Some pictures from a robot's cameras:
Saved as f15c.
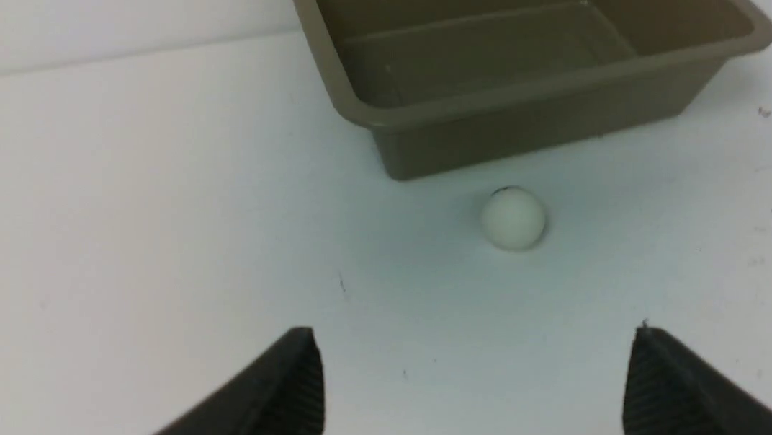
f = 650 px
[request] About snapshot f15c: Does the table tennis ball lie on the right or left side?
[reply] right
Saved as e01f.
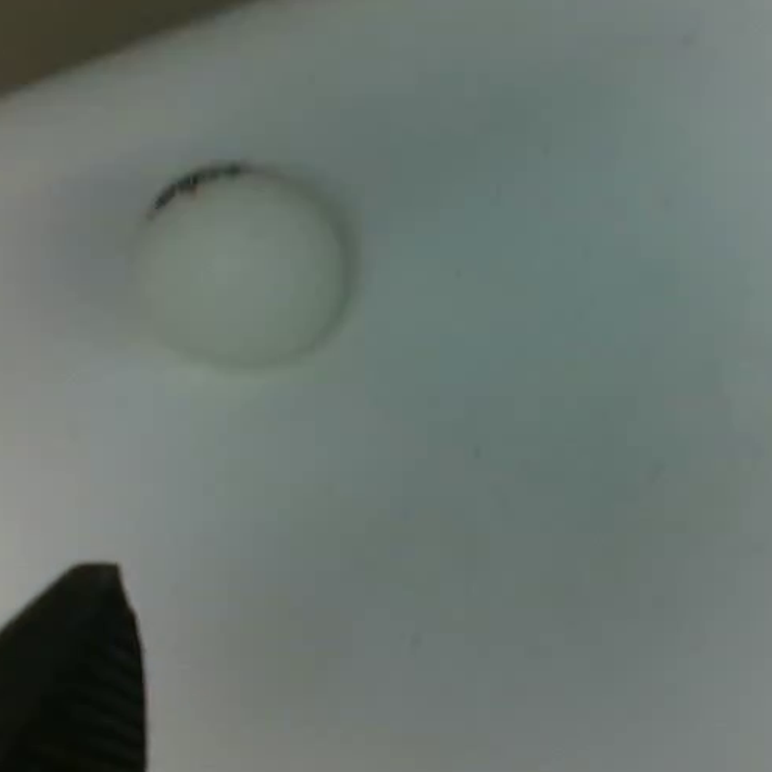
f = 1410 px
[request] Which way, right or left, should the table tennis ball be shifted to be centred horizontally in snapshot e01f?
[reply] right
